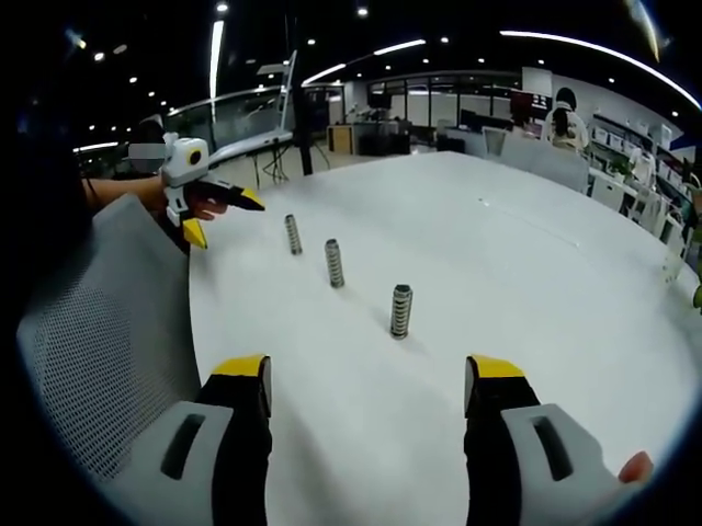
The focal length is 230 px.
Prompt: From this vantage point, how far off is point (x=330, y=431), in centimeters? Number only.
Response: 13

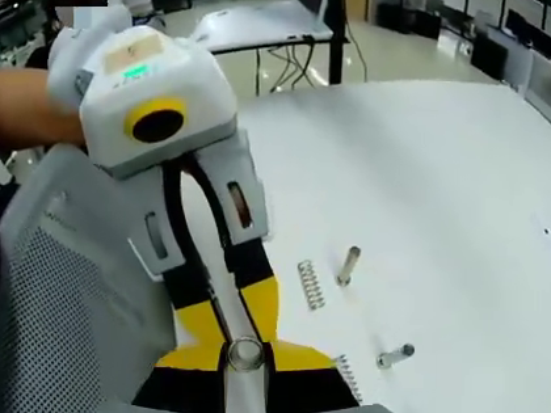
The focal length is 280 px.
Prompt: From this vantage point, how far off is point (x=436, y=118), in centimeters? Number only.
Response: 50

